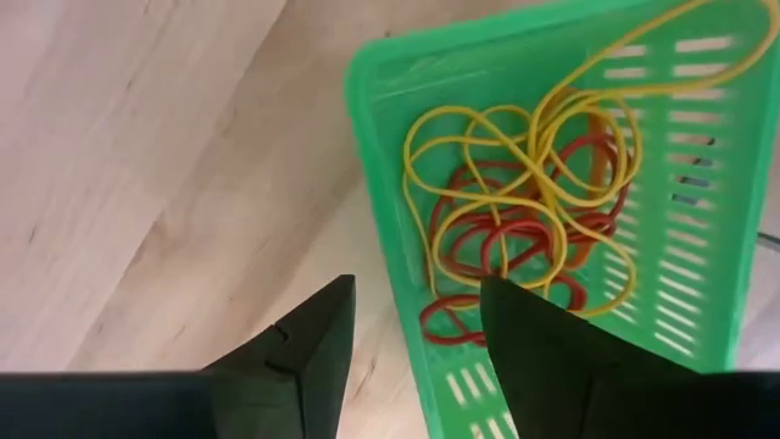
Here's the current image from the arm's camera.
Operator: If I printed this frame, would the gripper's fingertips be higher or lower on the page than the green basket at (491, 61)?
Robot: lower
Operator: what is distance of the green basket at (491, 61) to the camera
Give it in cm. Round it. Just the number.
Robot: 14
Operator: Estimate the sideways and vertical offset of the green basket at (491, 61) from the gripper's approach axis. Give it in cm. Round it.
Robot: right: 3; up: 6
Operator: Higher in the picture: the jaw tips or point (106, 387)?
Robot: the jaw tips
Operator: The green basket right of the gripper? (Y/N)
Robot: Y
